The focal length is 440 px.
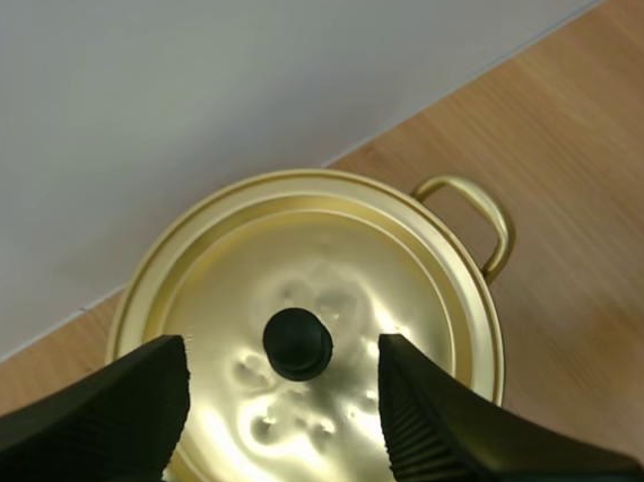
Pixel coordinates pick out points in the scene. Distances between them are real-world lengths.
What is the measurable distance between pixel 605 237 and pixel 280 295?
0.702 feet

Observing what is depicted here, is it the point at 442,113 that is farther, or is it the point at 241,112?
the point at 442,113

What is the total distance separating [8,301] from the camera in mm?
225

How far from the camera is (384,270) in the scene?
0.672 ft

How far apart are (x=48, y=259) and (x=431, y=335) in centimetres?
18.7

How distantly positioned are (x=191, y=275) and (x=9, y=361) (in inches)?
6.25

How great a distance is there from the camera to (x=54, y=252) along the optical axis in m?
0.214

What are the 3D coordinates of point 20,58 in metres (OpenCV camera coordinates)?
(-0.089, -0.054, 0.130)

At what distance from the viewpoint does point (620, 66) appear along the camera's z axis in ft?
1.036

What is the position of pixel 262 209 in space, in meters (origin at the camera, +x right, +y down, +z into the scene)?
(-0.029, -0.015, 0.216)

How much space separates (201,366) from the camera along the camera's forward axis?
0.644ft

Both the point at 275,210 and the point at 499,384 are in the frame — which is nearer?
the point at 499,384

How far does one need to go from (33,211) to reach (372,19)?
173mm

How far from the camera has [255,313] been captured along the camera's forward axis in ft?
0.656

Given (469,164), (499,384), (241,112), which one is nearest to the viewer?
(499,384)

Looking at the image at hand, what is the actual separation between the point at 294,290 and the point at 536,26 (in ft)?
0.883

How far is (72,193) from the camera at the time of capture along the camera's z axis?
18.8 cm

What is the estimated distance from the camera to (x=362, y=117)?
28.0cm

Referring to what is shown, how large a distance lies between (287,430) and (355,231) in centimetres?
9.4

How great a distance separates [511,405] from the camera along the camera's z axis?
0.248 meters

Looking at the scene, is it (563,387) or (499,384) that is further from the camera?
(563,387)

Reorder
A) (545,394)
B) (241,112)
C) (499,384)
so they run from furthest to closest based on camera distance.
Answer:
1. (545,394)
2. (241,112)
3. (499,384)

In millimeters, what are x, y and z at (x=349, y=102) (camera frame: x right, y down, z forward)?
(16, -81, 257)
